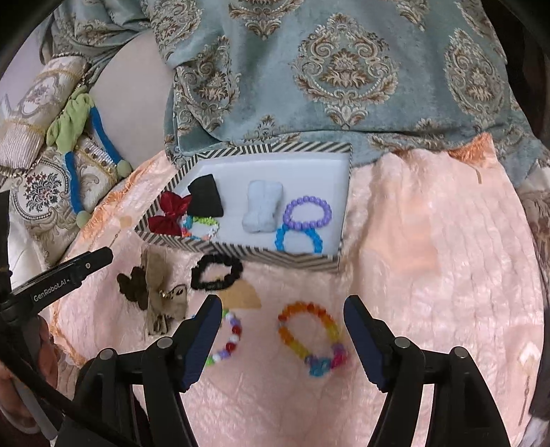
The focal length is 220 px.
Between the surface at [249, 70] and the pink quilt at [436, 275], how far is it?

0.488 m.

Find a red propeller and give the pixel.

Not found.

